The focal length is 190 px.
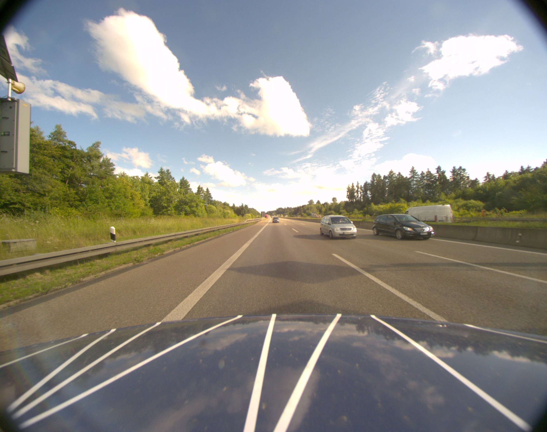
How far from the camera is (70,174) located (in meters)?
45.3

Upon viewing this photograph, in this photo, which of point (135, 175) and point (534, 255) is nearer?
point (534, 255)

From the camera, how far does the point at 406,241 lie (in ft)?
37.9

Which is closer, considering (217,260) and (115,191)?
(217,260)

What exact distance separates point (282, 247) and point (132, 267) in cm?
670

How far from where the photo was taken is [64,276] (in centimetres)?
526

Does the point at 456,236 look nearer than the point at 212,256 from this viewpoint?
No

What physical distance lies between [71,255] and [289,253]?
733 cm

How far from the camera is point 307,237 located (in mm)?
14835

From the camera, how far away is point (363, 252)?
339 inches

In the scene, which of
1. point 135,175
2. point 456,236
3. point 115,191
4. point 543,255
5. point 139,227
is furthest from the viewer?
point 135,175

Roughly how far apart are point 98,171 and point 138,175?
3957 cm

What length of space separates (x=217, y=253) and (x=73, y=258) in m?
4.74

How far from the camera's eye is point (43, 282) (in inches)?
186

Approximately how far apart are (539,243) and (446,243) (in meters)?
2.96

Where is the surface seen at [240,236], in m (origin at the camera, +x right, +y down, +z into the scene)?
(-2.93, 1.61, 16.48)

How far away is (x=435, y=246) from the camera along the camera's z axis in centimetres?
958

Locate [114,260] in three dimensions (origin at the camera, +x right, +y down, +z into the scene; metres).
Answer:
(-5.83, 1.55, 7.01)

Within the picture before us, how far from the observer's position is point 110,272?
19.3ft

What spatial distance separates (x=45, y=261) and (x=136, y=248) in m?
3.08

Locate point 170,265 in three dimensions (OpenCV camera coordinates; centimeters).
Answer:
(-384, 173, 708)

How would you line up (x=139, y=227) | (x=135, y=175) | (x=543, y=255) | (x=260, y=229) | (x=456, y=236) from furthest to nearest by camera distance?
(x=135, y=175) → (x=260, y=229) → (x=139, y=227) → (x=456, y=236) → (x=543, y=255)

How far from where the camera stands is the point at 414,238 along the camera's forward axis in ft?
41.2
